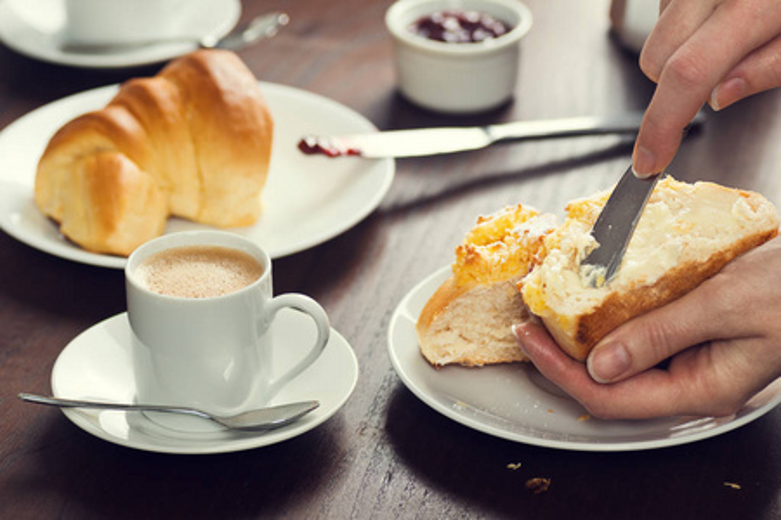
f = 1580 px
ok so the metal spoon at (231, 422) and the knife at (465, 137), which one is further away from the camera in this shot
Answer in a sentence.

Depth comparison of the metal spoon at (231, 422) and the knife at (465, 137): the farther is the knife.

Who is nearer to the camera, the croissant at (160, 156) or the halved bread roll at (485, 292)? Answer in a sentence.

Comparing the croissant at (160, 156) with the halved bread roll at (485, 292), the nearer to the camera is the halved bread roll.

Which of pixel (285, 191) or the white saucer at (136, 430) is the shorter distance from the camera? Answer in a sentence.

Between pixel (285, 191) and the white saucer at (136, 430), the one closer to the camera is the white saucer at (136, 430).

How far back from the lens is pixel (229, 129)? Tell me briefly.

The depth of pixel (229, 129) is 77.9 cm.

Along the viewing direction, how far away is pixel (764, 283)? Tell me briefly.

Measured from the camera, pixel (764, 283) is 60.0 cm away.

